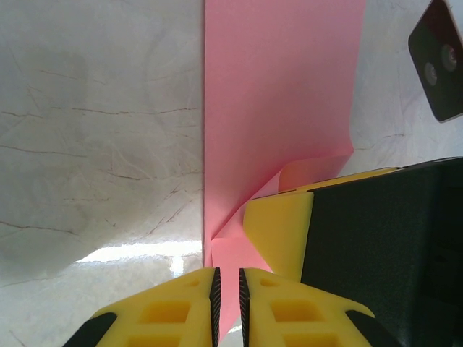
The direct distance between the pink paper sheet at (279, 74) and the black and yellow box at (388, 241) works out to 83 millimeters.
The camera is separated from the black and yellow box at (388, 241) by 83 millimeters.
